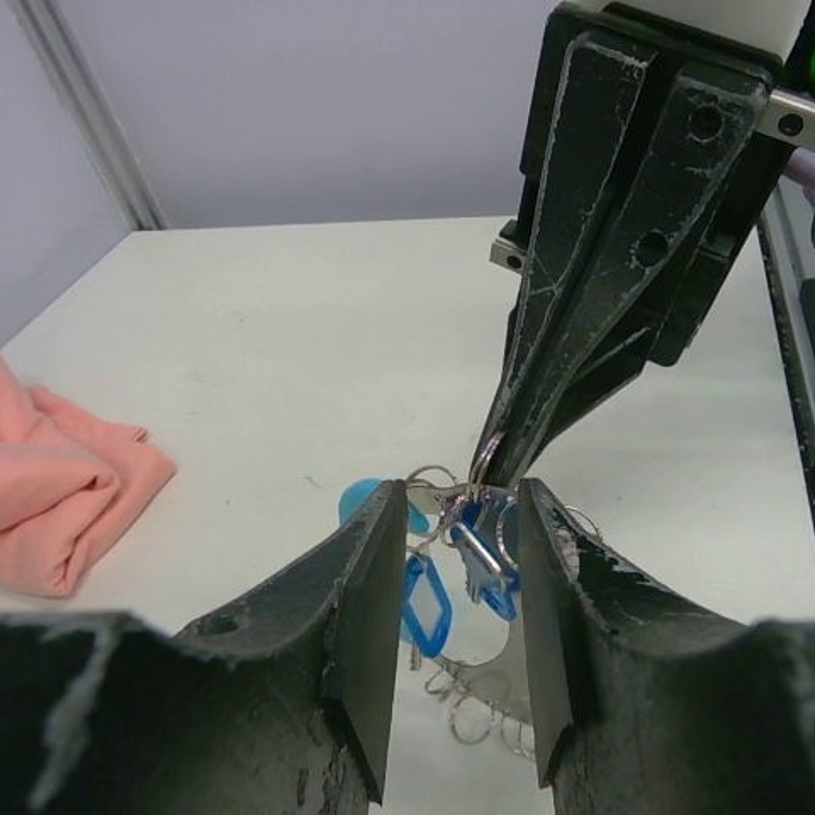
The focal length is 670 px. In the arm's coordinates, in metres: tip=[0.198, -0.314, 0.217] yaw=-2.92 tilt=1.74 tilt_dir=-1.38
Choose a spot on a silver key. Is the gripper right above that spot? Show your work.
Silver key: pixel (486, 552)
Where the gripper would land: (553, 806)
Gap right in the image ≈ -0.001 m
Gap up in the image ≈ 0.014 m
Image right, in the arm's axes = (cos(yaw), sin(yaw)) = (cos(-2.92), sin(-2.92)) = (-0.976, -0.220)
Image up, in the arm's axes = (-sin(yaw), cos(yaw)) = (0.220, -0.976)
Move = gap right × image right + gap up × image up = -0.001 × (-0.976, -0.220) + 0.014 × (0.220, -0.976) = (0.004, -0.013) m
Target = tip + move = (0.198, -0.314) + (0.004, -0.013) = (0.202, -0.327) m
Distance to move = √(0.004² + (-0.013)²) = 0.014 m
Lined up (within 0.02 m)? 0.014 < 0.02, so yes
